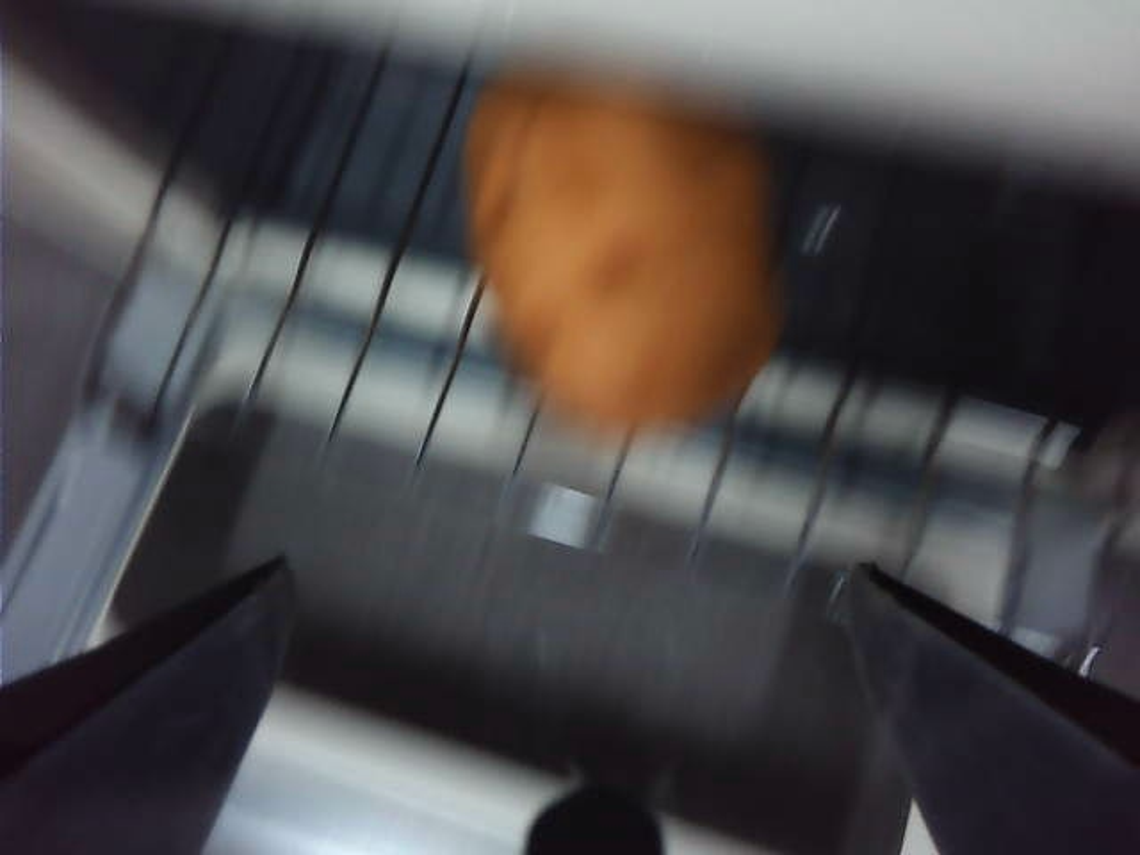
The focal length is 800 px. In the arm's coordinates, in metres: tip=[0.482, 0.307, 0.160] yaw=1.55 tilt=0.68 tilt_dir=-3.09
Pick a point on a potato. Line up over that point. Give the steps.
Potato: pixel (624, 268)
Going straight down, the gripper lands at: (602, 629)
Error right in the image ≈ 0.007 m
Error up in the image ≈ 0.056 m
Image right, in the arm's axes = (cos(yaw), sin(yaw)) = (cos(1.55), sin(1.55)) = (0.021, 1.000)
Image up, in the arm's axes = (-sin(yaw), cos(yaw)) = (-1.000, 0.021)
Move = error right × image right + error up × image up = 0.007 × (0.021, 1.000) + 0.056 × (-1.000, 0.021) = (-0.056, 0.008) m
Target = tip + move = (0.482, 0.307) + (-0.056, 0.008) = (0.426, 0.315) m
Distance to move = √((-0.056)² + 0.008²) = 0.057 m
Lined up already (within 0.02 m)? 0.057 ≥ 0.02, so no
